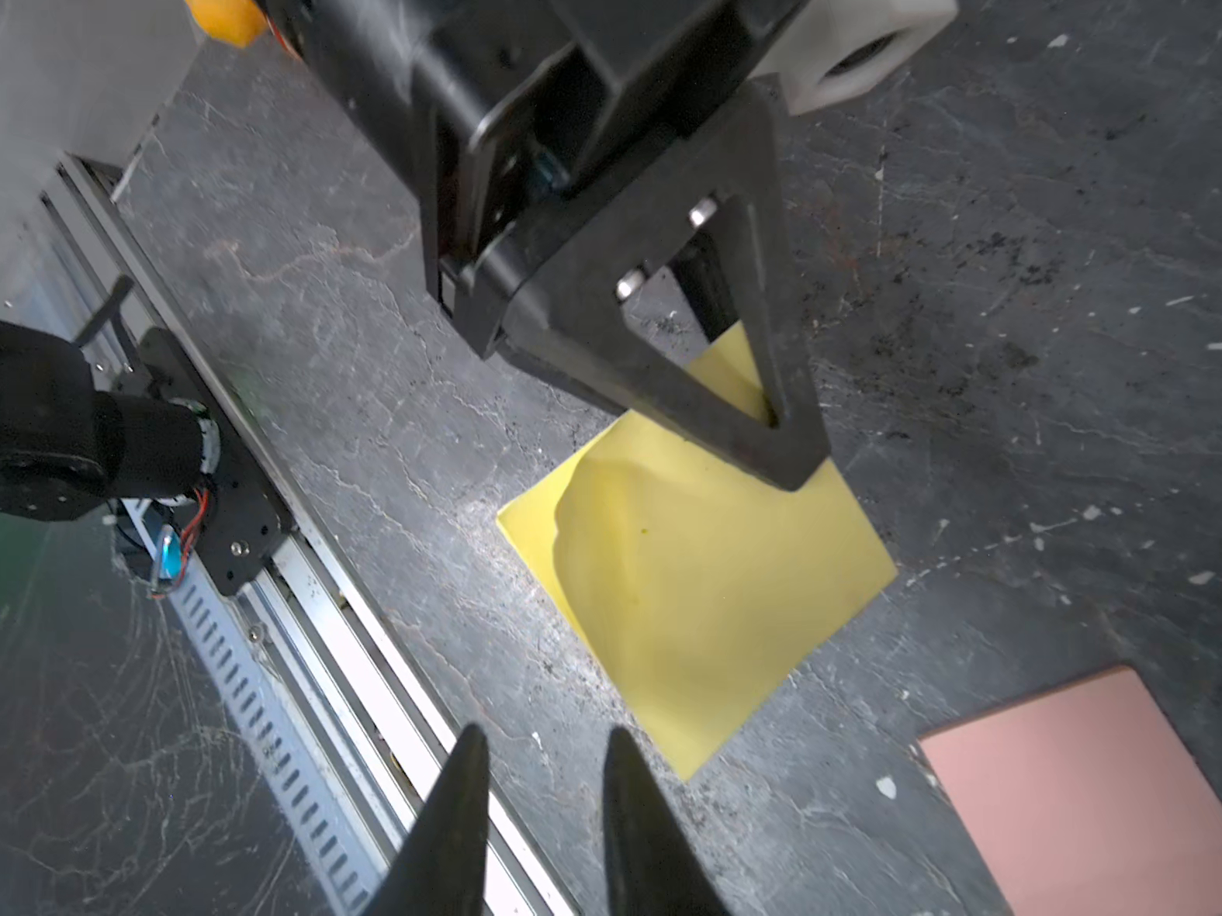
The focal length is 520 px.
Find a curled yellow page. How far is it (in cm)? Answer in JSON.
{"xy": [699, 572], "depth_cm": 12.7}
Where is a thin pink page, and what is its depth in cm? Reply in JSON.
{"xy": [1082, 797], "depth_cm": 19.8}
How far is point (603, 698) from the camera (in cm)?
26.6
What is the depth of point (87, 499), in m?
0.290
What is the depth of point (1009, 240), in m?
0.220
